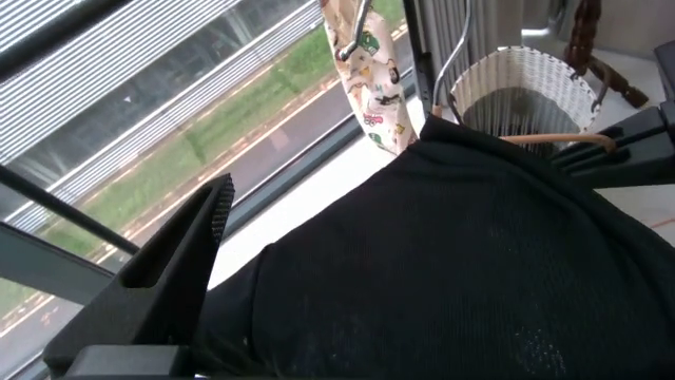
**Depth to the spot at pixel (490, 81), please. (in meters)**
1.114

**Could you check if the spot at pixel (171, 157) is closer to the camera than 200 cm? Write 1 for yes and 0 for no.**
1

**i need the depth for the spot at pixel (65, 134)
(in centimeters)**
110.1

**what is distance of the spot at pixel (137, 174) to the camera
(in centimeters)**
129.0

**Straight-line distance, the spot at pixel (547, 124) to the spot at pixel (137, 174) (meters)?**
1.461

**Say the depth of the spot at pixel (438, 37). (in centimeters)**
132.3

